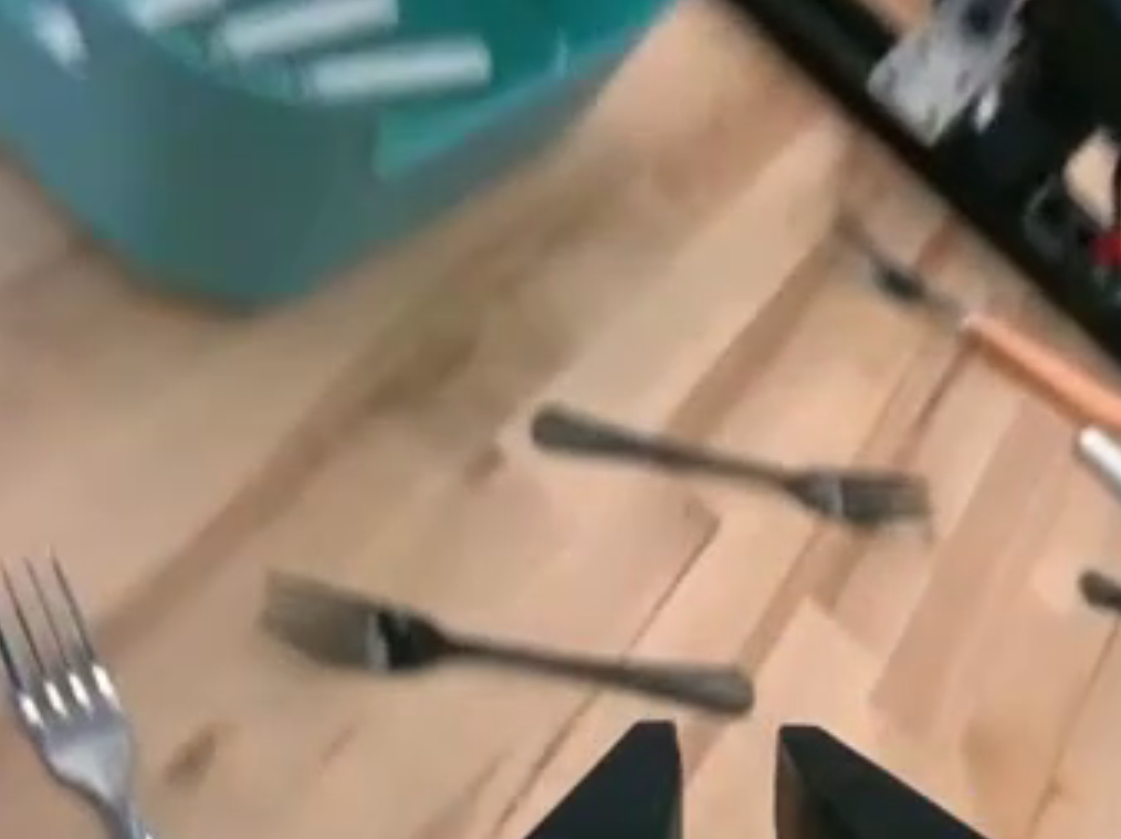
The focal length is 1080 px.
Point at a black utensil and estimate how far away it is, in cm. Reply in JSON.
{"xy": [353, 631], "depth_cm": 34.0}
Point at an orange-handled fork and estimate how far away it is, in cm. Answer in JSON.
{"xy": [67, 704], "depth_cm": 29.5}
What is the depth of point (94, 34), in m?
0.262
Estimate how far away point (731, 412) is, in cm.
45.3
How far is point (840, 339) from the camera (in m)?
0.503
